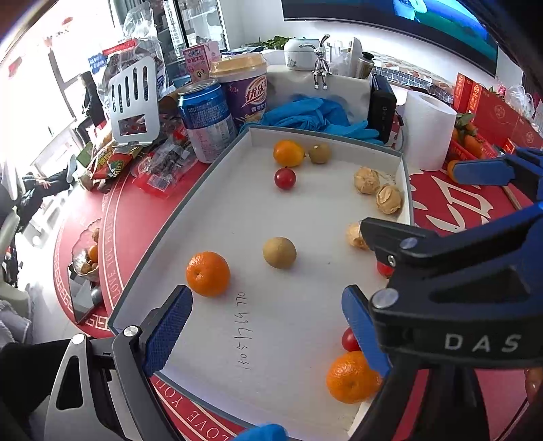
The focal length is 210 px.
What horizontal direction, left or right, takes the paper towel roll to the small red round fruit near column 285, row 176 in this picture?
Left.
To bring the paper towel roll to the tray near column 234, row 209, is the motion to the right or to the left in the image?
Left.
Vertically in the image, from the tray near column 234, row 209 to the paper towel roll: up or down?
Up.
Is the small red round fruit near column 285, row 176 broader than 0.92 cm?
Yes.
